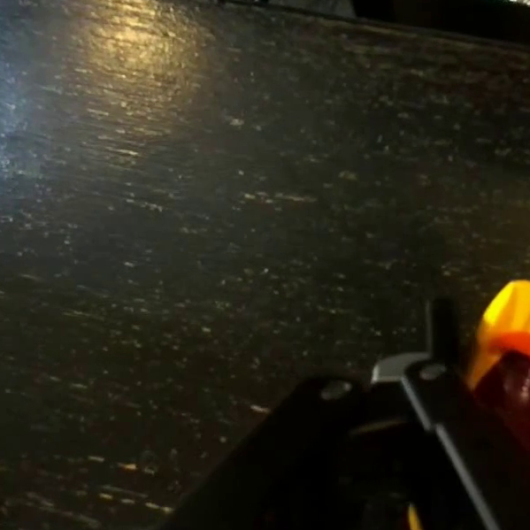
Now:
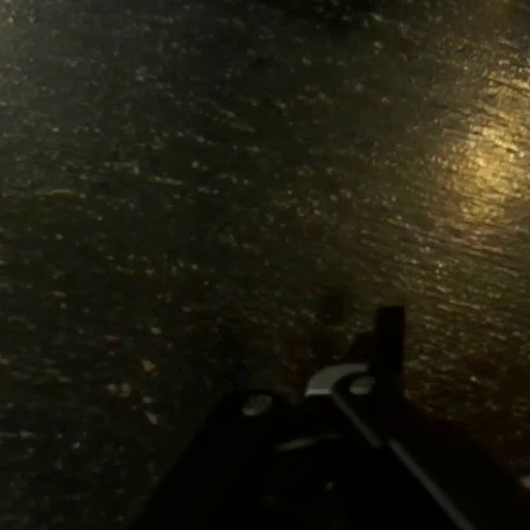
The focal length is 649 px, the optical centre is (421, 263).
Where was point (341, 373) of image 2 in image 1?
on the gripper
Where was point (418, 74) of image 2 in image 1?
out of view
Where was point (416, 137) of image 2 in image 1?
out of view
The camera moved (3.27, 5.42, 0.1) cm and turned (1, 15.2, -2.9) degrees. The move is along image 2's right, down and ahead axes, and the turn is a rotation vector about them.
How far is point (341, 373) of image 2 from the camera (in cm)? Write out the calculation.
Match in image 1: it moves with the camera, so can't triangulate
Estimated depth ~ 12.6 cm
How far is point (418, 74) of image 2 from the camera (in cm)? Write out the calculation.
Match in image 1: out of view, so can't triangulate
Estimated depth ~ 19.3 cm
